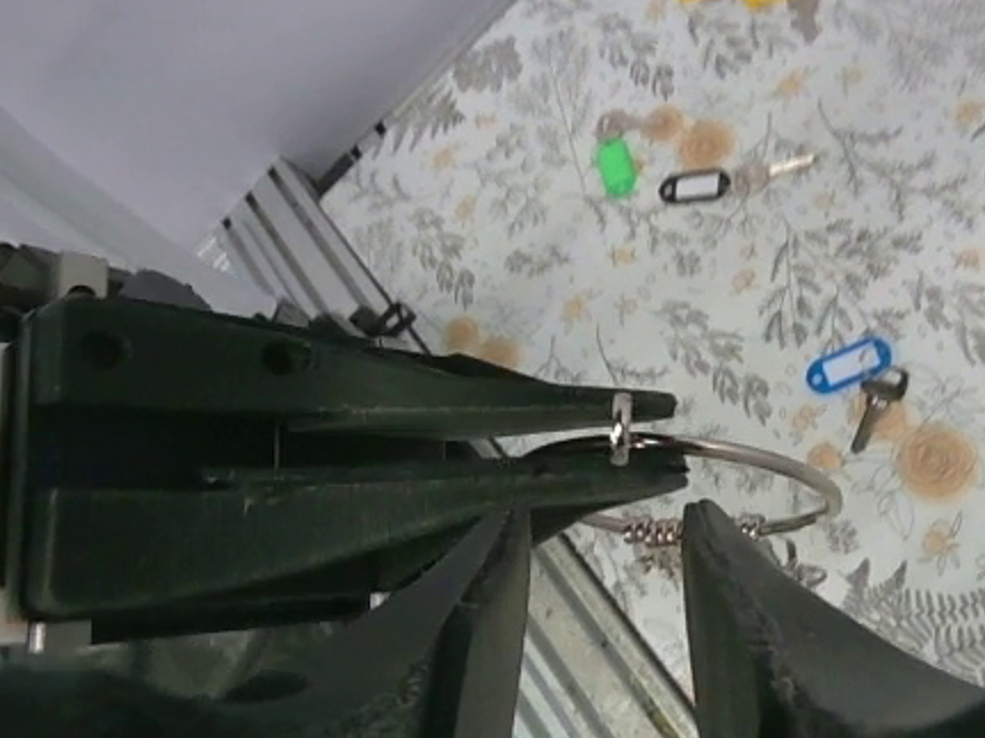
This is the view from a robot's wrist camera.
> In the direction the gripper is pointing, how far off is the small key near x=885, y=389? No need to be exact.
239 millimetres
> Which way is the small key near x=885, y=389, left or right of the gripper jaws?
right
